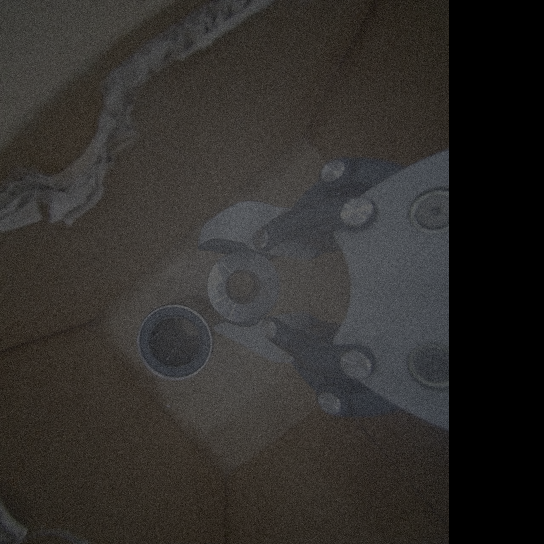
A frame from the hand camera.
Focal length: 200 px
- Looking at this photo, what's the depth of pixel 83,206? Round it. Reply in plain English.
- Approximately 7 centimeters.
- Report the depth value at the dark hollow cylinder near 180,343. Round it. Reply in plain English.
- 17 centimeters from the camera.
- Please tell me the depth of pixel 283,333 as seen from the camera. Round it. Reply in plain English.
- It's 8 centimeters away.
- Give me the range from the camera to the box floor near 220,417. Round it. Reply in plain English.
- Around 20 centimeters.
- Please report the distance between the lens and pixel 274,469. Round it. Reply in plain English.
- Pixel 274,469 sits about 17 centimeters away.
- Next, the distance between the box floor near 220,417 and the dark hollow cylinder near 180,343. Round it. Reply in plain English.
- roughly 10 centimeters
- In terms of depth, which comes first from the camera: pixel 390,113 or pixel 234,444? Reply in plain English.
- It looks like pixel 390,113 is nearer.
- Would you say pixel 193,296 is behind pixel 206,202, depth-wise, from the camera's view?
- yes
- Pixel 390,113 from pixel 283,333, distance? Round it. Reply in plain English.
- That's roughly 16 centimeters.
